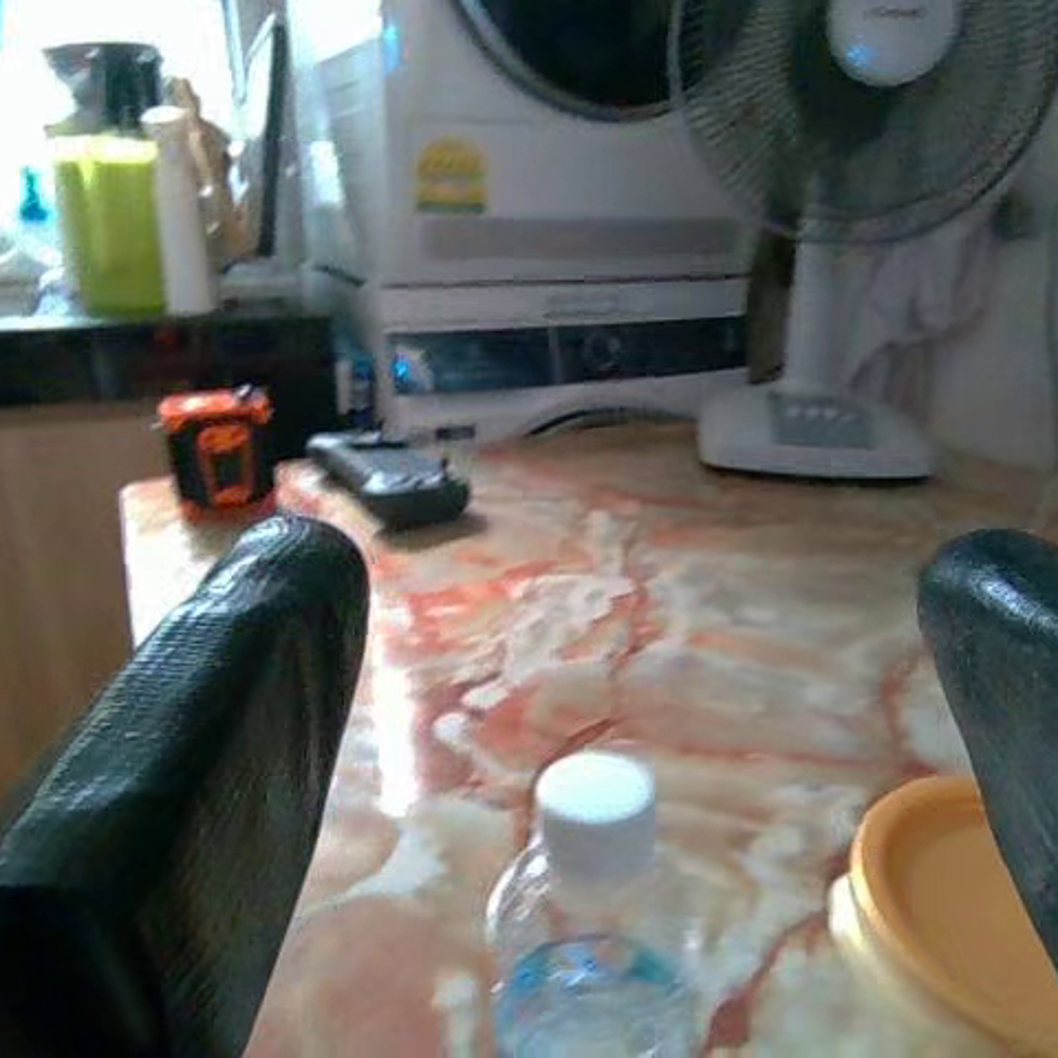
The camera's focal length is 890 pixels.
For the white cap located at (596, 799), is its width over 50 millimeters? no
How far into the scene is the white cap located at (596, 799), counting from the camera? I'd estimate 21.6 centimeters.
